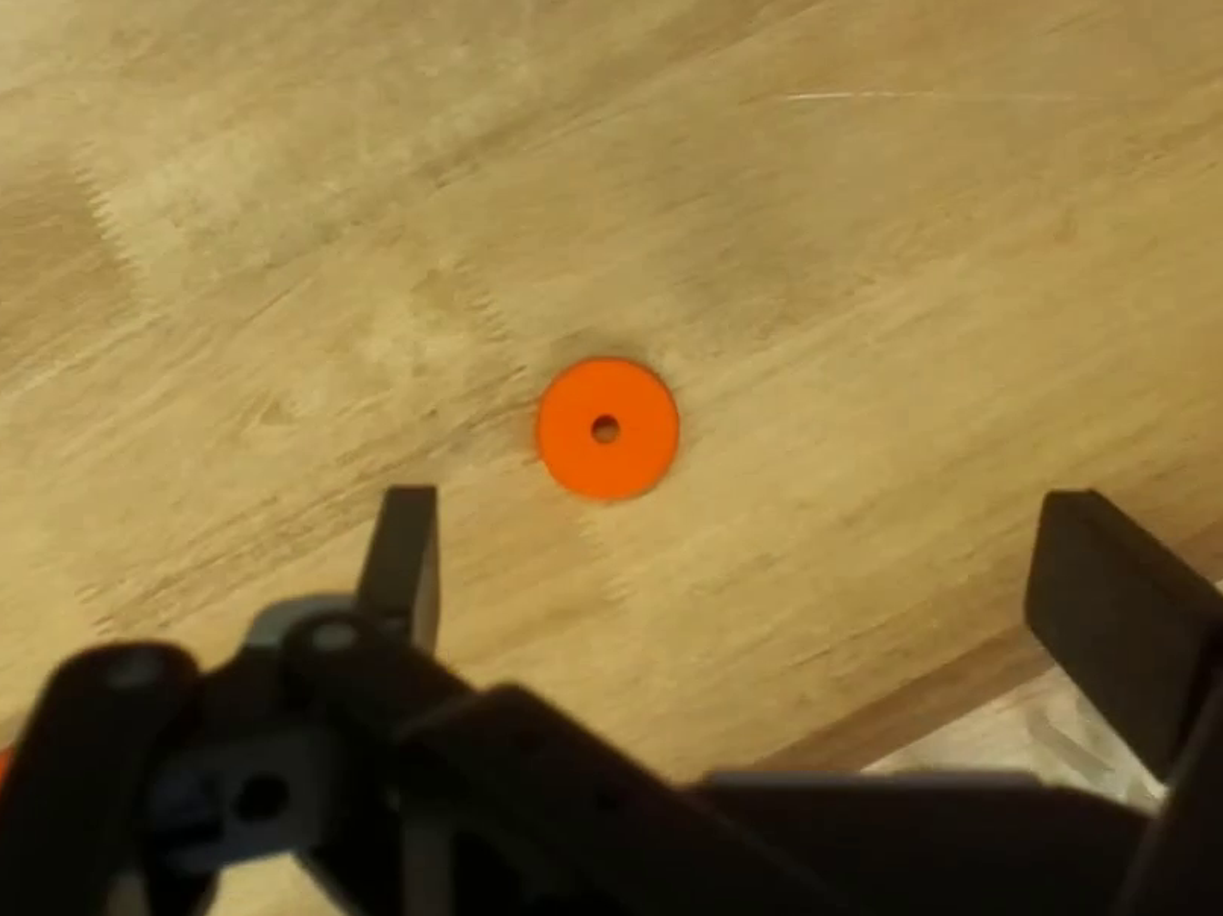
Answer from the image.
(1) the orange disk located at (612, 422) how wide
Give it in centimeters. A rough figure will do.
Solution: I'd say 4 cm.
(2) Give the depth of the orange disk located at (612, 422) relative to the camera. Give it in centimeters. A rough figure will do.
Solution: It's roughly 30 cm from the lens.
